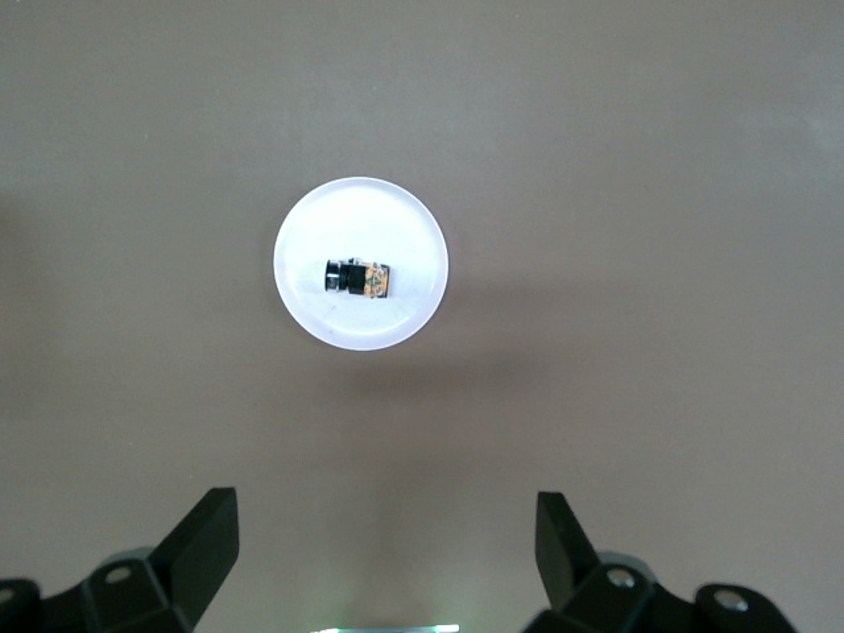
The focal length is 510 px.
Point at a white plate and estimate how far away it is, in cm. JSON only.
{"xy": [364, 218], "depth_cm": 54.6}
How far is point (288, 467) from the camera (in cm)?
61.0
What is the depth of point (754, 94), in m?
0.54
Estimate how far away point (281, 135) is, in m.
0.53
